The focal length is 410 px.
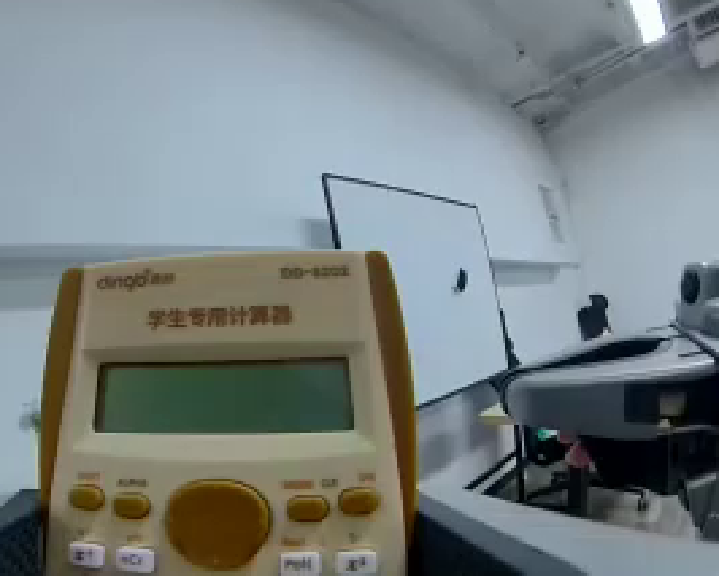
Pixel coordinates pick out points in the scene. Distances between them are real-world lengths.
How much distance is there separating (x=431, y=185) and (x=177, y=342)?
8.120ft

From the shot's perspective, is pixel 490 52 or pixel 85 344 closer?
pixel 85 344

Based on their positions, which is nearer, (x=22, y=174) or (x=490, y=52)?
(x=22, y=174)

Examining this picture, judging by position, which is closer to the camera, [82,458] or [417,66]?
[82,458]

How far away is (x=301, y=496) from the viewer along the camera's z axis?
0.241 ft

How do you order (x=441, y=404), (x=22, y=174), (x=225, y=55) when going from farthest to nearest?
(x=441, y=404)
(x=225, y=55)
(x=22, y=174)

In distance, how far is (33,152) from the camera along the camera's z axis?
0.87 metres

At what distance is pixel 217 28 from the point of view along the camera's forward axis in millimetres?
1524

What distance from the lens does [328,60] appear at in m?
2.04

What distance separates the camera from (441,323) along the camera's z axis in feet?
6.08

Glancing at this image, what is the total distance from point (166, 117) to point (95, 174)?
363 millimetres

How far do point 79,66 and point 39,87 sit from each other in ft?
0.58

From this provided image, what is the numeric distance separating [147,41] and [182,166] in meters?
0.56

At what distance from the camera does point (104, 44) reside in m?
1.10

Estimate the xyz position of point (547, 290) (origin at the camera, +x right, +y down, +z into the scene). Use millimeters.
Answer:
(1646, 26, 3680)

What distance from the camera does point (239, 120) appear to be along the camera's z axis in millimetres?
1474

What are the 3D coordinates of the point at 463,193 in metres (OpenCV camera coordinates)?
(0.687, -0.603, 2.725)

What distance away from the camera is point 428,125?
2646mm

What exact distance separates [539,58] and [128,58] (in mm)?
3717

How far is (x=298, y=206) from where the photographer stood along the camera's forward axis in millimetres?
1585

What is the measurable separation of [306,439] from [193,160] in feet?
4.57

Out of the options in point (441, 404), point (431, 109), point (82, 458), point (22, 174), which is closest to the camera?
point (82, 458)

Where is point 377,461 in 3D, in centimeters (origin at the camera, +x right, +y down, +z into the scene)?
(0.5, 3.4, 8.0)
